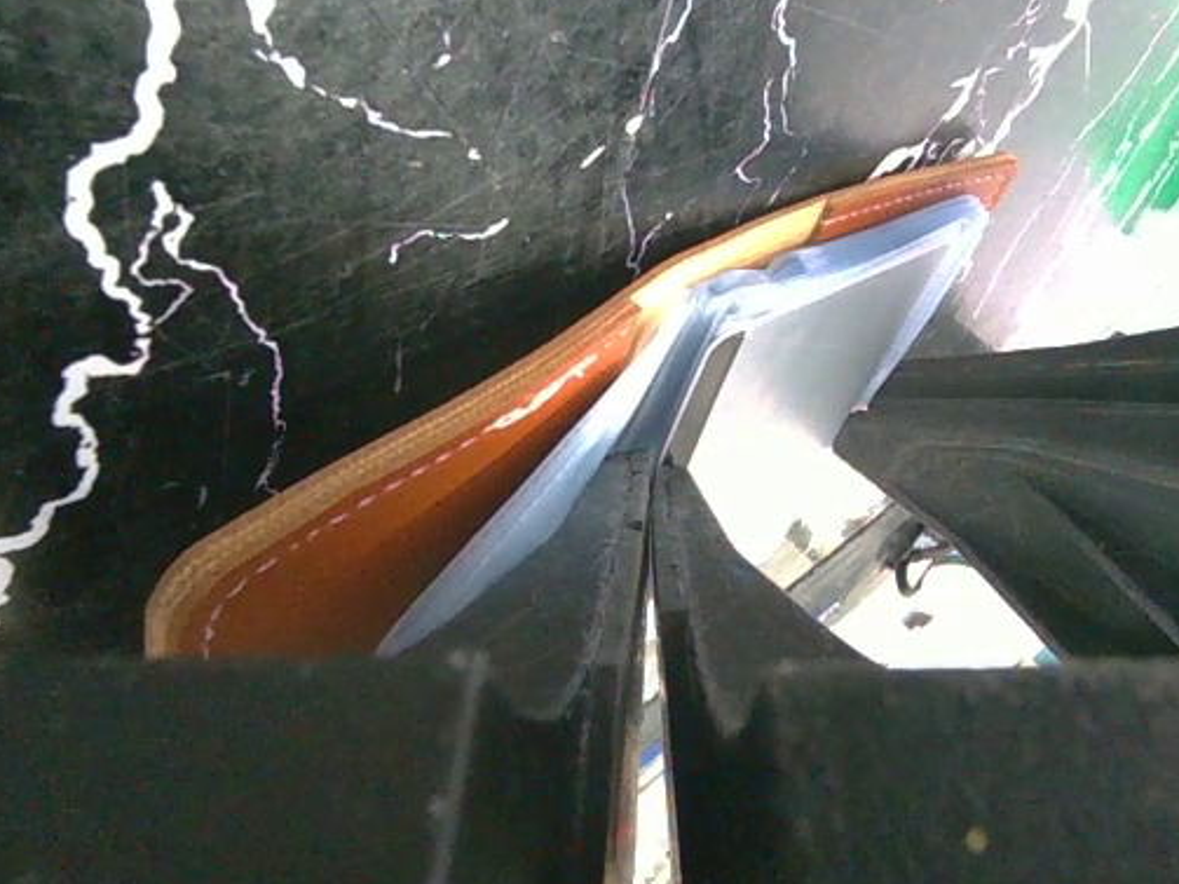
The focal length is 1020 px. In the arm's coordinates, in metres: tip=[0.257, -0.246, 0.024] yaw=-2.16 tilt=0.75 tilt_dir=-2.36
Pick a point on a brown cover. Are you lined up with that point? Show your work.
Brown cover: at (296, 585)
Going straight down, the gripper lands at: (612, 441)
Offset right in the picture ≈ -0.045 m
Offset up in the picture ≈ 0.040 m (measured parallel to the ground, though from here the point appears below the landing spot)
Picture right, in the arm's axes = (cos(yaw), sin(yaw)) = (cos(-2.16), sin(-2.16)) = (-0.556, -0.831)
Picture up, in the arm's axes = (-sin(yaw), cos(yaw)) = (0.831, -0.556)
Move = offset right × picture right + offset up × picture up = -0.045 × (-0.556, -0.831) + 0.040 × (0.831, -0.556) = (0.058, 0.015) m
Goal = tip + move = (0.257, -0.246) + (0.058, 0.015) = (0.315, -0.231) m
Length of the move = √(0.058² + 0.015²) = 0.060 m
Lined up (within 0.02 m)? 0.060 ≥ 0.02, so no
